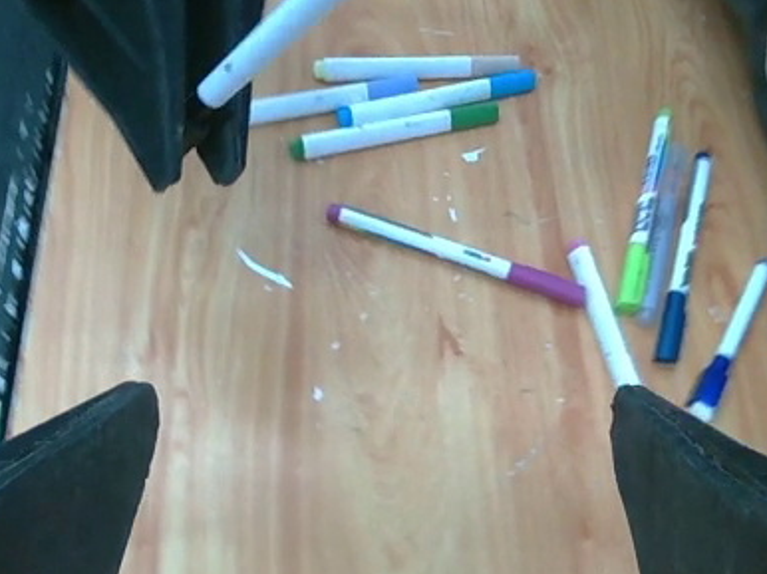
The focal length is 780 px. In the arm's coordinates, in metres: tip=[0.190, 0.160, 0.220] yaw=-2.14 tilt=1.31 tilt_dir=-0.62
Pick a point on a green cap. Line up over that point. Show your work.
Green cap: at (473, 114)
Spot straight below the gripper: (303, 555)
Error right in the picture ≈ 0.082 m
Error up in the picture ≈ 0.243 m
Picture right, in the arm's axes = (cos(yaw), sin(yaw)) = (cos(-2.14), sin(-2.14)) = (-0.539, -0.842)
Picture up, in the arm's axes = (-sin(yaw), cos(yaw)) = (0.842, -0.539)
Move = error right * picture right + error up * picture up = 0.082 * (-0.539, -0.842) + 0.243 * (0.842, -0.539) = (0.160, -0.200) m
Goal = tip + move = (0.190, 0.160) + (0.160, -0.200) = (0.350, -0.040) m
Length of the move = sqrt(0.160^2 + (-0.200)^2) = 0.256 m
Lined up before the move (within 0.02 m)? 0.256 >= 0.02, so no
